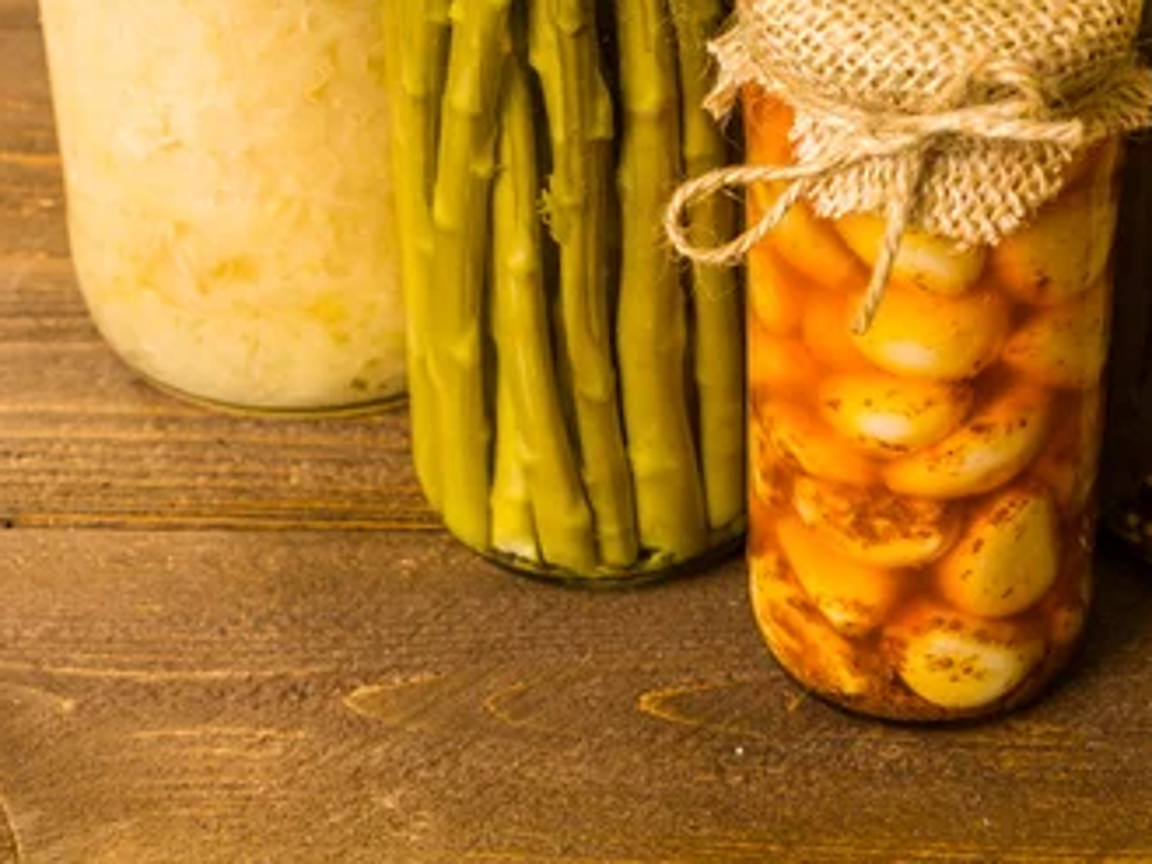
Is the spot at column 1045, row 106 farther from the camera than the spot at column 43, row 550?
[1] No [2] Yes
1
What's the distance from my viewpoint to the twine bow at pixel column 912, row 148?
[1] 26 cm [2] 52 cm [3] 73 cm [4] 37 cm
3
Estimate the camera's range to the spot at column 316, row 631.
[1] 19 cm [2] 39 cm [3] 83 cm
3
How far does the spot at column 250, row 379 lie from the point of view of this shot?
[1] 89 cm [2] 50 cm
1
